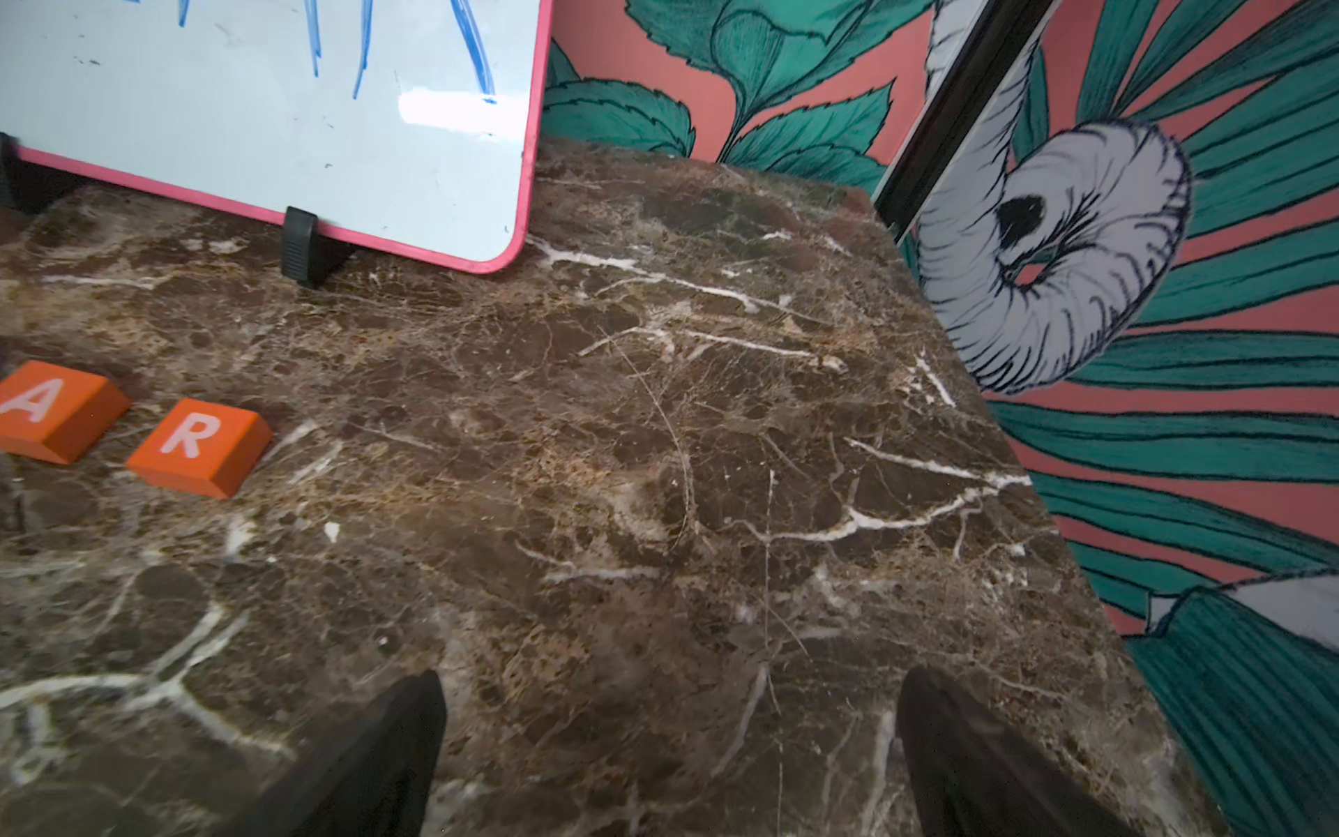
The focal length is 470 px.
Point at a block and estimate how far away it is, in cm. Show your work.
Position in the image: (197, 455)
Opposite edges: (191, 492), (209, 402)
Size in the image = √((209 - 191)² + (492 - 402)²) = 92 px
Actual size ≈ 3.3 cm
Depth = focal length · actual size / size in the image = 470 · 3.3 / 92 = 16.9 cm
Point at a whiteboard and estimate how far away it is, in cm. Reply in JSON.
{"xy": [356, 111], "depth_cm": 22.6}
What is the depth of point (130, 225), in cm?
24.4
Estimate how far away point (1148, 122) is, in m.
0.281
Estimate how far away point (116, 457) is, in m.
0.184
